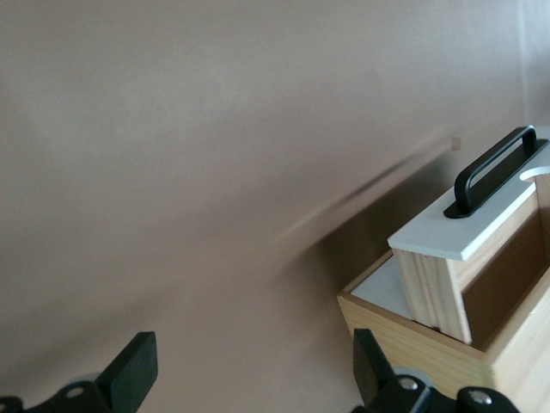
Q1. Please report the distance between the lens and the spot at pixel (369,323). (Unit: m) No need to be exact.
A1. approx. 0.44 metres

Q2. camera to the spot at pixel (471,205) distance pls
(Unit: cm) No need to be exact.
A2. approx. 33 centimetres

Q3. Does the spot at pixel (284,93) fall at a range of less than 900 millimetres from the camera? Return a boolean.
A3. true

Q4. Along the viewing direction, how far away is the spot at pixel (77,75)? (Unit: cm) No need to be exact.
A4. approx. 28 centimetres

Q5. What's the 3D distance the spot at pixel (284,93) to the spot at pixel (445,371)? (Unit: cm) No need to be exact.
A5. approx. 36 centimetres

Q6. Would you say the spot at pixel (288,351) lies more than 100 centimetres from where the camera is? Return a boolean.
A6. false

